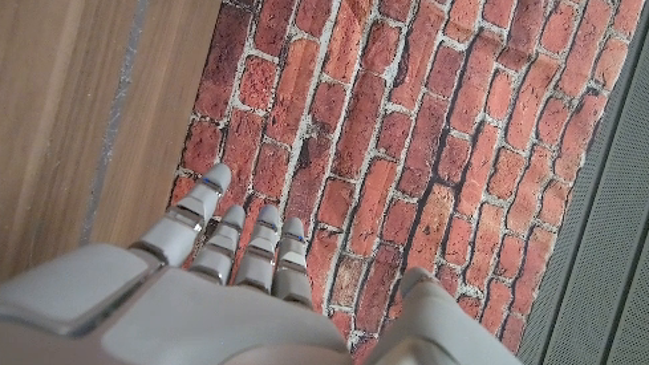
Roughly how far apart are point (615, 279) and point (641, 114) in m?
0.622

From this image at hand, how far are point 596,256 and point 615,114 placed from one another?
1.885 ft

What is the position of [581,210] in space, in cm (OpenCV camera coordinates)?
(111.5, 12.4, 141.7)

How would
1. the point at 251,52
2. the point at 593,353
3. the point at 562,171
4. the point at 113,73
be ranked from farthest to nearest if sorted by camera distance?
the point at 593,353, the point at 562,171, the point at 251,52, the point at 113,73

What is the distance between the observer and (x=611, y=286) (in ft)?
4.006

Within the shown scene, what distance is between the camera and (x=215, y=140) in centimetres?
52.3

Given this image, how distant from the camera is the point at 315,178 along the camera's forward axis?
58.4cm

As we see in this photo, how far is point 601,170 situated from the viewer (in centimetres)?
140.6

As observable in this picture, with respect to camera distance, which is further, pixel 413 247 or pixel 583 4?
pixel 583 4

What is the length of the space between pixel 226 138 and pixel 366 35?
0.322 metres

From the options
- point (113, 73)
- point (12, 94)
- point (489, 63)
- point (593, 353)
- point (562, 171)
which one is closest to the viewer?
point (12, 94)

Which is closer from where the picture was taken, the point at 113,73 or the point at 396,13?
the point at 113,73

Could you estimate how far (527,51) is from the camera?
67.6 cm

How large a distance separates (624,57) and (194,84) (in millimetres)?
871

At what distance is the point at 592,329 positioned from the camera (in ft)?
4.004

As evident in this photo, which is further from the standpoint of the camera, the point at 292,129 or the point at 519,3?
the point at 519,3

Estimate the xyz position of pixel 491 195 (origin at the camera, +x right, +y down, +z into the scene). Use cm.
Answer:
(35.2, 3.1, 67.3)

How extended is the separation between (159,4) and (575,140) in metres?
0.827

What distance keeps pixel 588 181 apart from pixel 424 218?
1244 millimetres

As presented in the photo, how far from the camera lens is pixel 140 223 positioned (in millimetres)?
373

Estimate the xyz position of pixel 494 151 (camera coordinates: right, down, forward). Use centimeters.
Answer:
(35.1, -5.4, 67.2)

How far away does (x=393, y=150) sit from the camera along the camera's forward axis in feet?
2.011

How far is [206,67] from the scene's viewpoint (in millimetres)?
520
